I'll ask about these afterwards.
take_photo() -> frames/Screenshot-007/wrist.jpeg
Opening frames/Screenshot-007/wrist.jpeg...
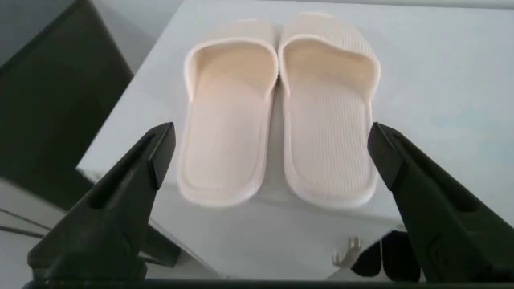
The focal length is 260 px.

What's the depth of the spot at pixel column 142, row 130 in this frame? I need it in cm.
29.7 cm
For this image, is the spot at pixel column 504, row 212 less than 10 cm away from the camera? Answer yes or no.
no
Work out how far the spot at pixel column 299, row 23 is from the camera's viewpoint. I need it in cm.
29.7 cm
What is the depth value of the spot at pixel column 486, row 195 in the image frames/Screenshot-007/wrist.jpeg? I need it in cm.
21.8 cm
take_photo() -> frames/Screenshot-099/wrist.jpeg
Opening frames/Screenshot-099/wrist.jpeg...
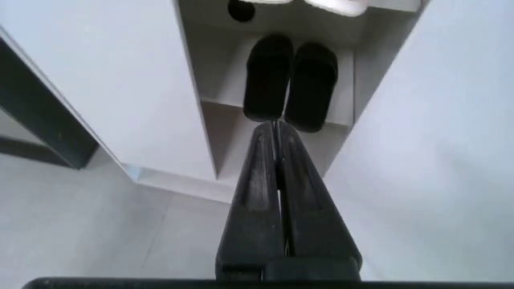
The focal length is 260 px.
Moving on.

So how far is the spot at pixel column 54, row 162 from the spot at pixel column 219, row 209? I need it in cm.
53.3 cm
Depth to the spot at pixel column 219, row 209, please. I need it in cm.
72.2 cm
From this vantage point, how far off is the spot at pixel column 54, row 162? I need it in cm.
79.8 cm
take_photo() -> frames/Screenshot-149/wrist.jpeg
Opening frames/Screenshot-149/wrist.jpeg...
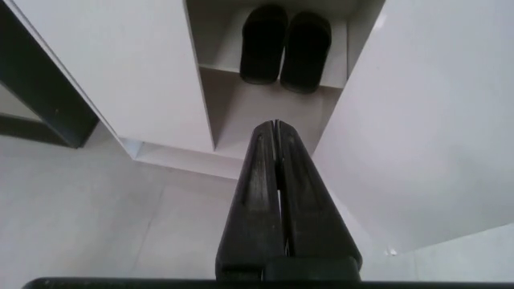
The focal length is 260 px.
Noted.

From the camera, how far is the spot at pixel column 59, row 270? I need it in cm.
63.9 cm
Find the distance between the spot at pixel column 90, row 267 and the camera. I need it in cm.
64.5 cm
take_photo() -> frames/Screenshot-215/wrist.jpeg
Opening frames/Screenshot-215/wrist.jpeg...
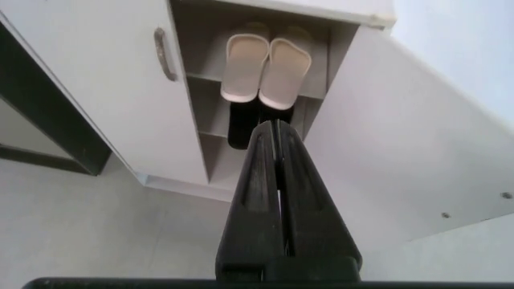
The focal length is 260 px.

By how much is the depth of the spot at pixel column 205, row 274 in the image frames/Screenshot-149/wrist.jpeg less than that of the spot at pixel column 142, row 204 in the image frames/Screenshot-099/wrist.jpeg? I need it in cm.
11.0 cm
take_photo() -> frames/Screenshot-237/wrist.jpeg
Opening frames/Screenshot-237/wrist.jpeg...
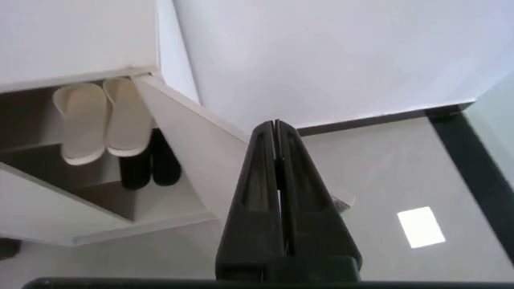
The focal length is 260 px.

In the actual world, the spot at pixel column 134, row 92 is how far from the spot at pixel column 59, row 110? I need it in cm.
13.9 cm
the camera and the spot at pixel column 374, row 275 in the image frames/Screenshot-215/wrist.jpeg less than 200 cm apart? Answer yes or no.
yes
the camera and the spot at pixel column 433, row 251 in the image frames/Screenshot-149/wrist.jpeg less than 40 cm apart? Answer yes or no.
no
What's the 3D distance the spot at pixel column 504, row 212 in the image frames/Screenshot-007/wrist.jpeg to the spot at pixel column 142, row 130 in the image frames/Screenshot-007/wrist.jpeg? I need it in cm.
34.7 cm
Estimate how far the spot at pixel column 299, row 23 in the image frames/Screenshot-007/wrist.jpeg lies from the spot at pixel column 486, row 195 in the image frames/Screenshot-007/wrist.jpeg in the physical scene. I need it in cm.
24.4 cm
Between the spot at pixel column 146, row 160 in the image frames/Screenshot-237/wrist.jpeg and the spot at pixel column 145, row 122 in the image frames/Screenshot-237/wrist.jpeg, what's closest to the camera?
the spot at pixel column 145, row 122 in the image frames/Screenshot-237/wrist.jpeg
